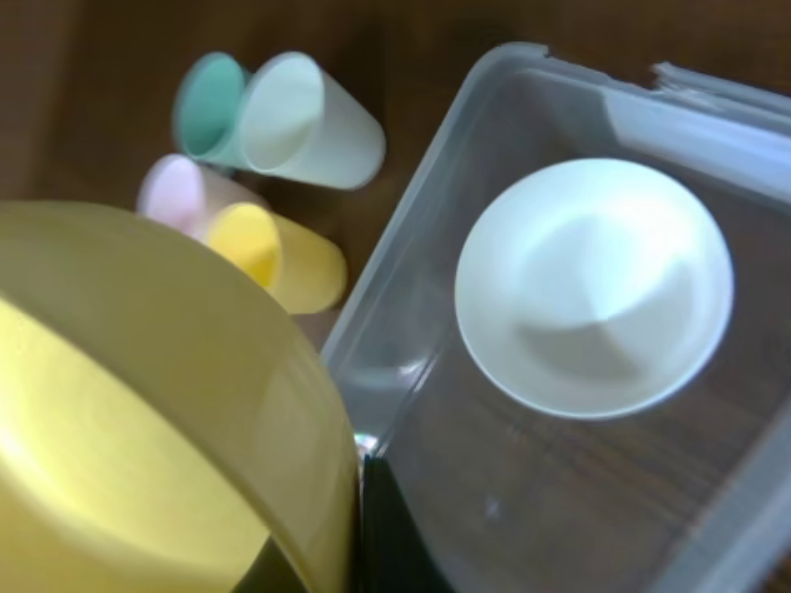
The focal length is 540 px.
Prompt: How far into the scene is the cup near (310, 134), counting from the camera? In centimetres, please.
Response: Its depth is about 33.9 centimetres.

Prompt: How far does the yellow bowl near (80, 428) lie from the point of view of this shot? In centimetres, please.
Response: 11.6 centimetres from the camera.

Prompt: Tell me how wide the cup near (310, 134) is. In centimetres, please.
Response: Maybe 7.0 centimetres.

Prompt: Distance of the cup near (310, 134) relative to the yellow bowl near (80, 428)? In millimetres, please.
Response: It comes to 260 millimetres.

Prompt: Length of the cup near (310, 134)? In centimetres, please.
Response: I'd guess 10.0 centimetres.

